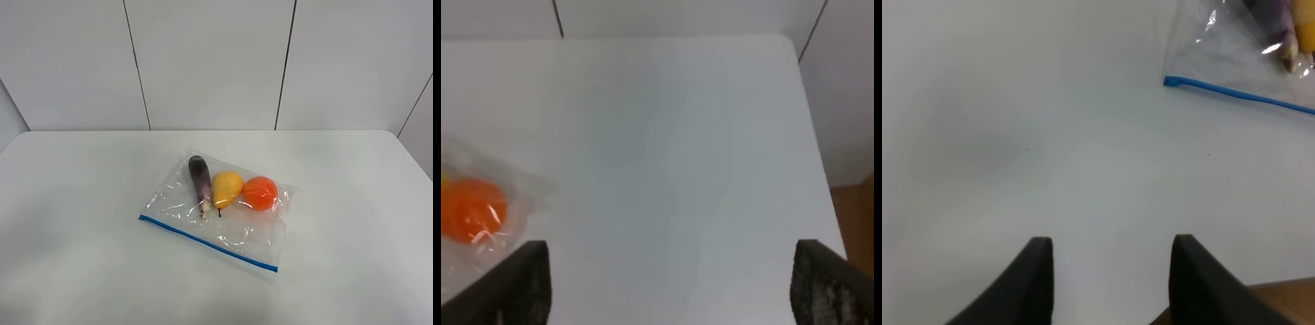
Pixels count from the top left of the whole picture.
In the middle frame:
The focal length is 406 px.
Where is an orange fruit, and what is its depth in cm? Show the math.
Position in the image: (471, 210)
Edges: (474, 178), (474, 242)
Apparent span = 242 − 178 = 64 px
True span ≈ 8.4 cm
Depth = focal length × true span / apparent span = 406 × 8.4 / 64 = 53.3 cm
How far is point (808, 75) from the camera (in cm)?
76.2
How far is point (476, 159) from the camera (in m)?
0.55
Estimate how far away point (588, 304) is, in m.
0.47
